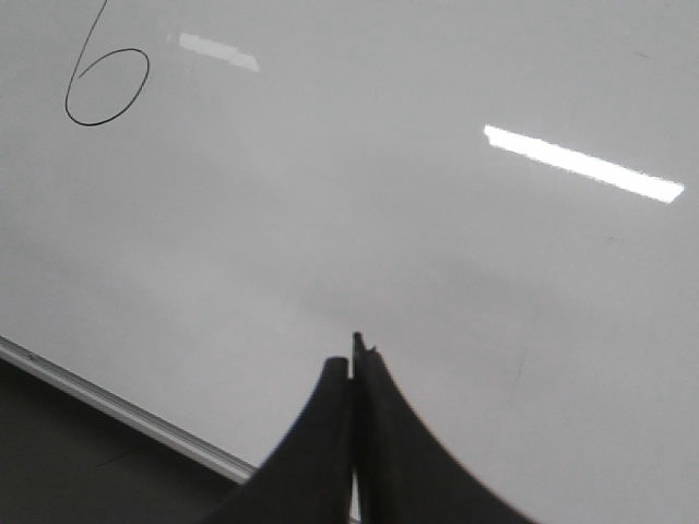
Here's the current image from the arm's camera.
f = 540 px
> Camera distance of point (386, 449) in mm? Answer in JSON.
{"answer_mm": 77}
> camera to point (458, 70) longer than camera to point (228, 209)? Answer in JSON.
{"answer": false}
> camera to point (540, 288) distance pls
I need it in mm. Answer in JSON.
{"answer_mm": 330}
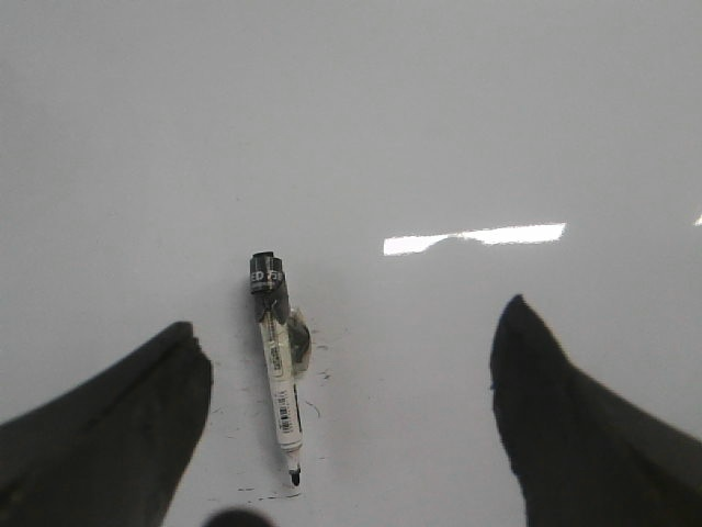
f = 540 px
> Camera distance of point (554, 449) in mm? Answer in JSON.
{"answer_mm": 94}
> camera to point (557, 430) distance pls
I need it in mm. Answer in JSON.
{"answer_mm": 93}
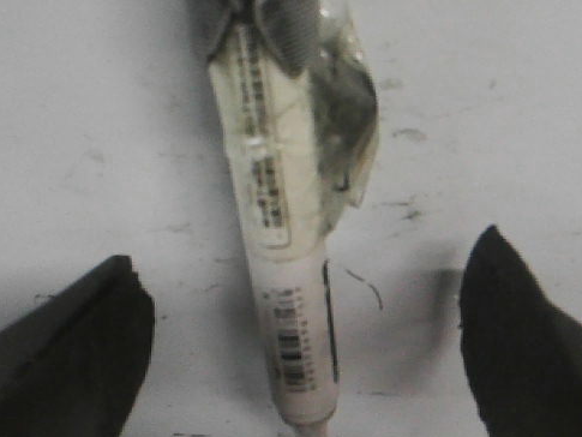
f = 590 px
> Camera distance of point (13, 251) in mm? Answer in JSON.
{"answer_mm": 146}
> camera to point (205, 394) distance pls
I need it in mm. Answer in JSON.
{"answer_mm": 163}
